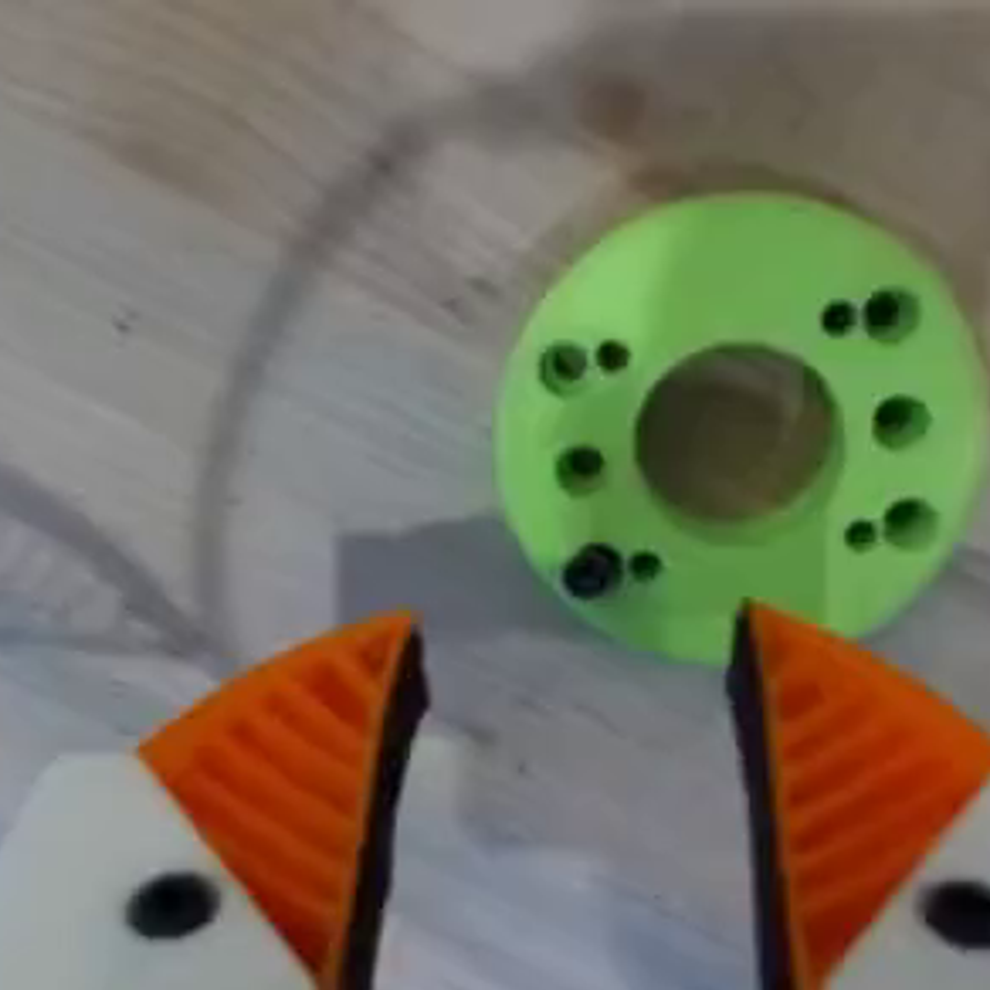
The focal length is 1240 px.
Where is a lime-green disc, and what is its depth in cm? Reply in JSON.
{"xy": [734, 272], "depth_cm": 21.9}
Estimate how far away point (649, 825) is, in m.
0.275
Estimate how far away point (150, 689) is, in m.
0.274
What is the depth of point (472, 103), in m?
0.233
